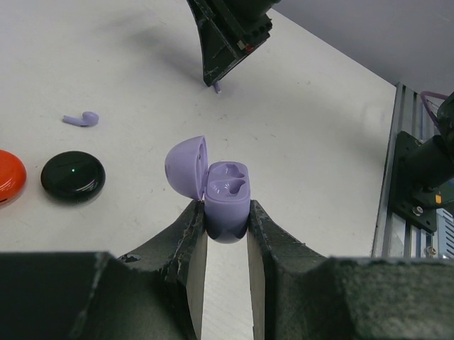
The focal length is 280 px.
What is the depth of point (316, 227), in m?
0.311
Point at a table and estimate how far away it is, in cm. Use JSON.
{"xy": [319, 142], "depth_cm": 40.1}
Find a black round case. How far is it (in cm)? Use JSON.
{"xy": [73, 176], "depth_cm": 22.8}
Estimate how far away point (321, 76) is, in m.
0.514
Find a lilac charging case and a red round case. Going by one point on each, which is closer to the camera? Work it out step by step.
Lilac charging case: at (227, 185), depth: about 12.4 cm
Red round case: at (8, 178), depth: about 21.2 cm
Compare the depths: 12.4 < 21.2
Closer: lilac charging case
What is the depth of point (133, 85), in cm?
34.0
